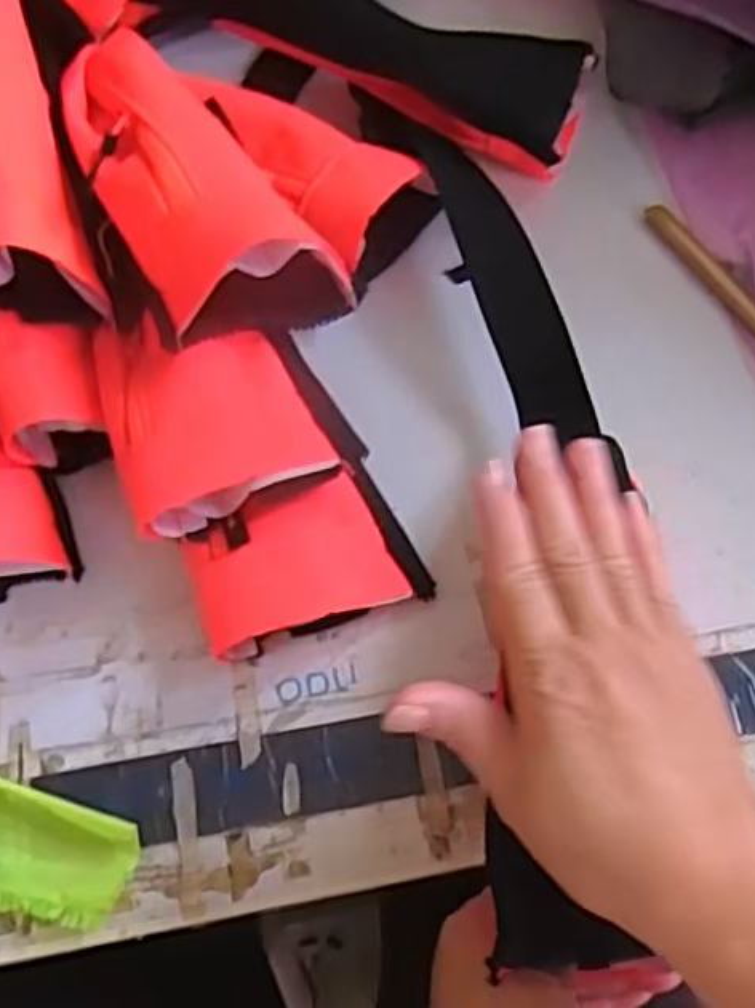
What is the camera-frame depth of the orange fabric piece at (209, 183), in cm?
46.0
